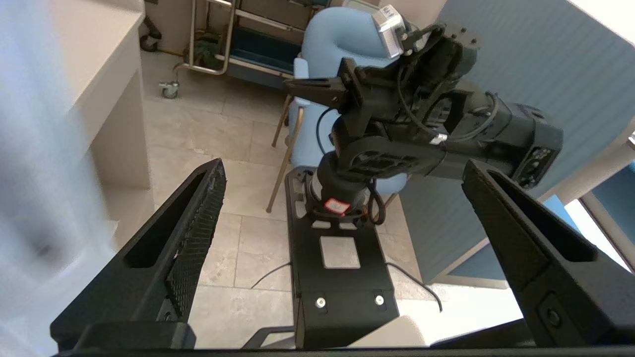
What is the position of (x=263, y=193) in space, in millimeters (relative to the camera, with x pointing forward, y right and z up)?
(1666, -276, -68)

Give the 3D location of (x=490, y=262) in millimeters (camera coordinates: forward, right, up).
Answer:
(1455, 787, -376)

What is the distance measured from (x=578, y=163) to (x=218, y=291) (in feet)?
4.26

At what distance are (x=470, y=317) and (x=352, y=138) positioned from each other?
60.43 inches

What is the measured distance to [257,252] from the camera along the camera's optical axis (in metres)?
1.44

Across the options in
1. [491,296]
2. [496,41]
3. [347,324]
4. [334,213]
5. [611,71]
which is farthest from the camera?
[491,296]

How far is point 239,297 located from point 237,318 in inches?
3.16

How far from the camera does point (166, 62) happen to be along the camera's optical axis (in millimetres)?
2033

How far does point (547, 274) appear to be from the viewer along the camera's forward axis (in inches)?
3.17

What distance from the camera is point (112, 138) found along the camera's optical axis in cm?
76.0

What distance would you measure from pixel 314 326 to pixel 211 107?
1.75 metres

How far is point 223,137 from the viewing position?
1816mm

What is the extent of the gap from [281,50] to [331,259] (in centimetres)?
186.1

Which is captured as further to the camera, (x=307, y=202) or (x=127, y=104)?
(x=127, y=104)

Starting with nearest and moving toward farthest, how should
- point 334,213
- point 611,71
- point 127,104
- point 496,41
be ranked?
1. point 334,213
2. point 127,104
3. point 611,71
4. point 496,41

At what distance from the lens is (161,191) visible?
1.41 meters

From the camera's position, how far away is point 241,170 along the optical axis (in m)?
1.71

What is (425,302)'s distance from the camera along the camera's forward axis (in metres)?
1.55

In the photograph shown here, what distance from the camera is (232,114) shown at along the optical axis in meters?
1.96

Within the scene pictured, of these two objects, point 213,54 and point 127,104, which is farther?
point 213,54

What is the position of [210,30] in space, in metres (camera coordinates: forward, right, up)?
(2.010, -0.659, 0.925)

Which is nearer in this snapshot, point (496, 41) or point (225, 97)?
point (496, 41)

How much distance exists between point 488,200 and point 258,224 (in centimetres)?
147.6
